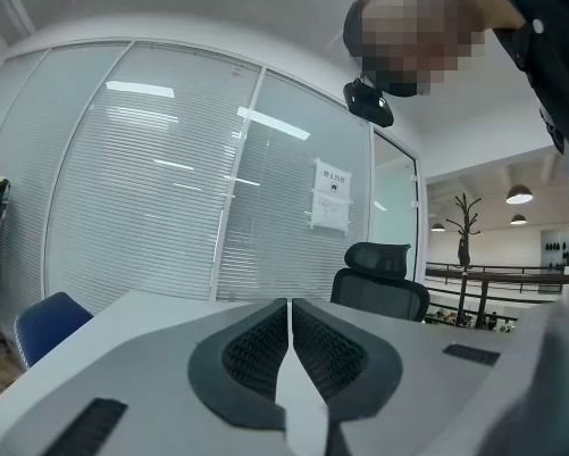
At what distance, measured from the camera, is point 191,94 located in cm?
78.4

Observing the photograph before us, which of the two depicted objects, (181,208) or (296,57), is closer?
(181,208)

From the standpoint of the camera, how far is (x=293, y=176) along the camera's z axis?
103.3 cm

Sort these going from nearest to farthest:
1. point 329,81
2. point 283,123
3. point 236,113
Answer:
point 236,113
point 283,123
point 329,81

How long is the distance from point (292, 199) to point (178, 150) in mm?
701

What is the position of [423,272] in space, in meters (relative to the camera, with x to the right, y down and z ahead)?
(1.620, 0.553, 1.660)

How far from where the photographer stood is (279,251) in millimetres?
998

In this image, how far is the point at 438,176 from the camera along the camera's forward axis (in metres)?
1.554

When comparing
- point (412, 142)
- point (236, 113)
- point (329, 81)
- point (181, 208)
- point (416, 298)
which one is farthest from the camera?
point (412, 142)

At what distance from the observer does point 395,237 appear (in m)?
1.471

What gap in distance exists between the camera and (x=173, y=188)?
0.776 m

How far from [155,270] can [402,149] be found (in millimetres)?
2384

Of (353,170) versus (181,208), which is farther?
(353,170)

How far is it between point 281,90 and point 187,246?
1.181 m

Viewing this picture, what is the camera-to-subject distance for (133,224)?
2.297 ft

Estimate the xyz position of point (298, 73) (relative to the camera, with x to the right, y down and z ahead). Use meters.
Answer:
(0.098, -1.226, 1.055)

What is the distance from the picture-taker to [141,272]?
712 millimetres

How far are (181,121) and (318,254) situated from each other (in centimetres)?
115.2

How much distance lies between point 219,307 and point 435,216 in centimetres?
513.8

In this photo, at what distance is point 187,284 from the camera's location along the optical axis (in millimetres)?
802

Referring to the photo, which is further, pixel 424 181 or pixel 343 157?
pixel 424 181

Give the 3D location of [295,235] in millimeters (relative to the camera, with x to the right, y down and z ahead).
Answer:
(68, 49, 1036)

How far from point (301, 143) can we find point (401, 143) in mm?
1305
